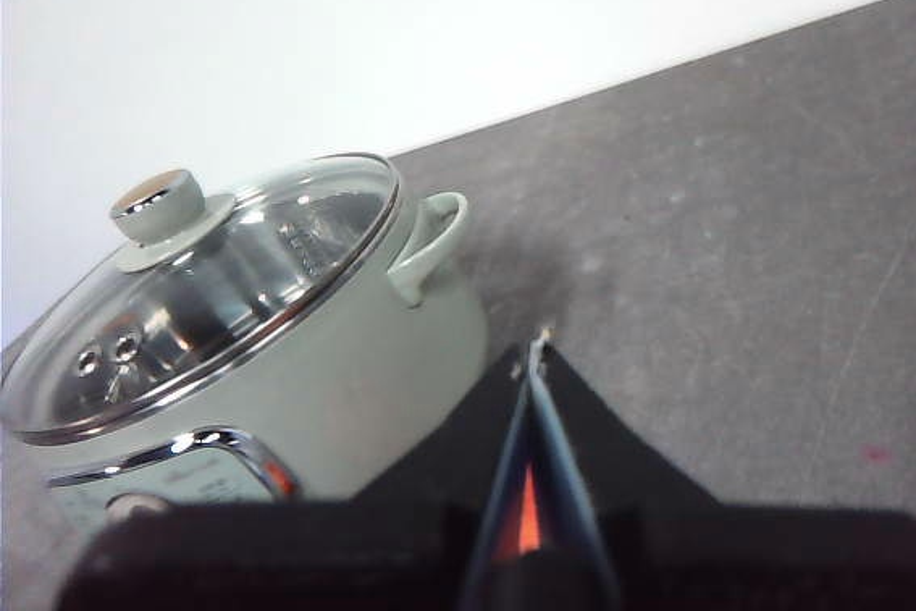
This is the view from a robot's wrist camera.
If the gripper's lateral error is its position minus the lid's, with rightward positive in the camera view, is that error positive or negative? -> positive
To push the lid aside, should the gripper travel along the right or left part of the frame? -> left
